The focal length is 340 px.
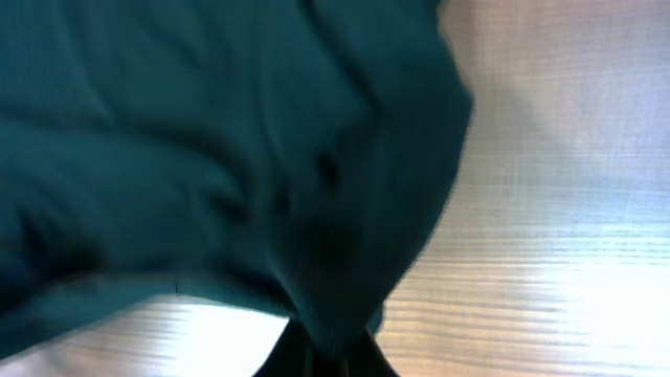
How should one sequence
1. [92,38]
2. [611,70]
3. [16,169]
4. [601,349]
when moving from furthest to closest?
1. [16,169]
2. [92,38]
3. [601,349]
4. [611,70]

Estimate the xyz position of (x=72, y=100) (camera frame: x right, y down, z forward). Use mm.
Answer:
(-200, -68, 260)

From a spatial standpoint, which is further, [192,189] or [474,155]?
[192,189]

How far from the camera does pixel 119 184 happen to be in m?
0.27

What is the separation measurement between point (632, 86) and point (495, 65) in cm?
6.7

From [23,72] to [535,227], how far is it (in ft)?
1.26

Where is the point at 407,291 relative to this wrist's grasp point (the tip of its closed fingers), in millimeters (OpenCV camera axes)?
(52, 36, 136)

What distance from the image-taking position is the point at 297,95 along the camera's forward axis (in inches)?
8.46

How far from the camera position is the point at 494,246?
0.684ft

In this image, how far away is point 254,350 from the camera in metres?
0.28

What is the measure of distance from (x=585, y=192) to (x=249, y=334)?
0.26m

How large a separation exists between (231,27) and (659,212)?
0.27 meters

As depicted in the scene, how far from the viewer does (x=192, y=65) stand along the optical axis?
9.00 inches

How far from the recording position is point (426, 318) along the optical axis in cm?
23.2

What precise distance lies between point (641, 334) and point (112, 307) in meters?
0.40

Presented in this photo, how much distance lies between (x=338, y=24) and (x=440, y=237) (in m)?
0.14

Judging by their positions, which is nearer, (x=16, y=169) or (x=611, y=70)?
(x=611, y=70)

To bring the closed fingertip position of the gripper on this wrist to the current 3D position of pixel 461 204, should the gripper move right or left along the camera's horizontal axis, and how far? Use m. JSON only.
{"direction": "right", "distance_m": 0.079}

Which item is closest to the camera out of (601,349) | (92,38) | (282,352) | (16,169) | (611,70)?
(282,352)

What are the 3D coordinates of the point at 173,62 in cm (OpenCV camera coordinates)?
(-10.9, -8.6, 23.1)

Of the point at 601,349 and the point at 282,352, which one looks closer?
the point at 282,352

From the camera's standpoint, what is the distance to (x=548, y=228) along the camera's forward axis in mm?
198

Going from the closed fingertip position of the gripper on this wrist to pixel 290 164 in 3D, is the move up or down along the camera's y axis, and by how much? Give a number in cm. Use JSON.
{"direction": "up", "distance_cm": 5.0}

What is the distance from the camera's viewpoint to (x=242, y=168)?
0.24m

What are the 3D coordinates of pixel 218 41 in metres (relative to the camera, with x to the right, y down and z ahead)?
(-0.073, -0.094, 0.218)

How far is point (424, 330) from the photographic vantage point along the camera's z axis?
0.770 ft

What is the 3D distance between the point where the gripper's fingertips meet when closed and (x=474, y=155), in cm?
14.4
